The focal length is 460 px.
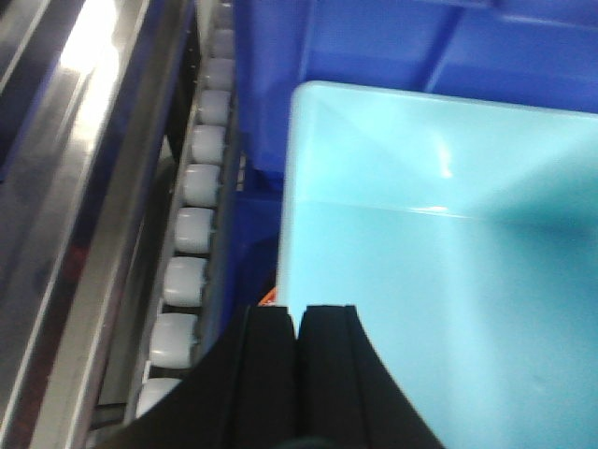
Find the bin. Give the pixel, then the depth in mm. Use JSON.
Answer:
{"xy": [448, 263], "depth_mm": 315}

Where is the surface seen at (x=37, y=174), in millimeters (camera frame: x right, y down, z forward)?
(-156, -18, 288)

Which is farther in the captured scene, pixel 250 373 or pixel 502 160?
pixel 502 160

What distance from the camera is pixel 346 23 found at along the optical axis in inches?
8.66

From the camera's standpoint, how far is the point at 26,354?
0.24 m

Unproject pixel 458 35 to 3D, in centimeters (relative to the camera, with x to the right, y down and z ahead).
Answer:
(8.1, -8.1, 22.4)

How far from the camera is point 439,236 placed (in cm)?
32.8

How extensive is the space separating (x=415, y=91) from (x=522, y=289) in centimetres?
16.3

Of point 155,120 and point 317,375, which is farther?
point 155,120

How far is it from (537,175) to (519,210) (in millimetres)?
25

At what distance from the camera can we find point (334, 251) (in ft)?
1.03

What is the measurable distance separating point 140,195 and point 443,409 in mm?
233

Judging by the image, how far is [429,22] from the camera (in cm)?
22.0

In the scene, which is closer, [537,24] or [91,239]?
[537,24]

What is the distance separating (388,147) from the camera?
0.904ft

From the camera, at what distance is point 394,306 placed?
291mm

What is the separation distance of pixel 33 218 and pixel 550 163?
313 millimetres

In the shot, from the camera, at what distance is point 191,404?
0.08 meters
